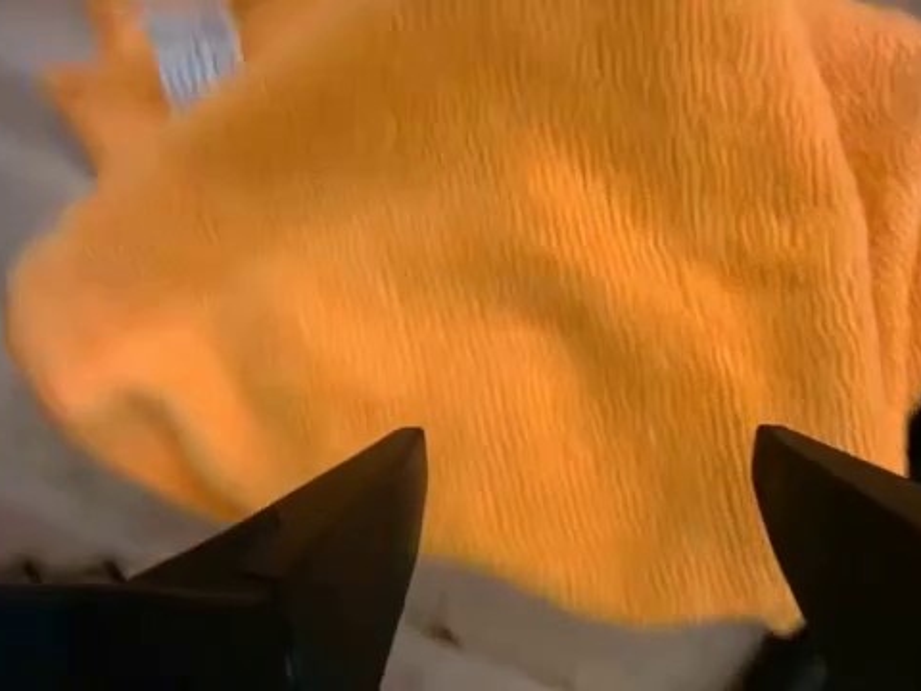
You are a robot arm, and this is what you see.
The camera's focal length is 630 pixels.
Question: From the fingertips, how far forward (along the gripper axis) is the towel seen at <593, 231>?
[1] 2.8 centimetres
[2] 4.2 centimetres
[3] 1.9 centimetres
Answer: 2

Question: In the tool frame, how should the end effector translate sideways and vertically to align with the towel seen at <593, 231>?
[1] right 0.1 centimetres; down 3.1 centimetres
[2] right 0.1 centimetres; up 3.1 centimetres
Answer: 2

